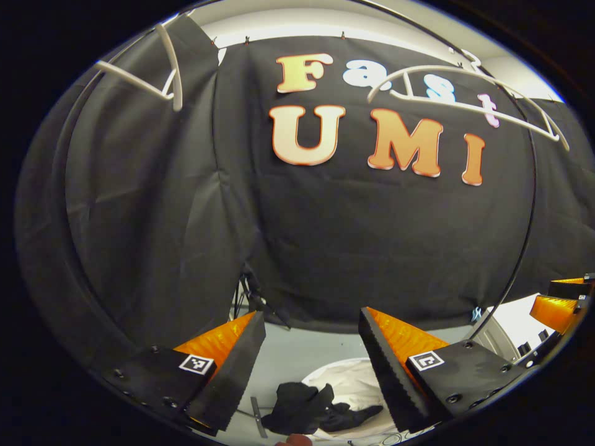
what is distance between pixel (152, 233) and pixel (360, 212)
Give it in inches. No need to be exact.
About 33 in apart.
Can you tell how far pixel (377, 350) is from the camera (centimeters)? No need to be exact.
Its depth is about 8 cm.
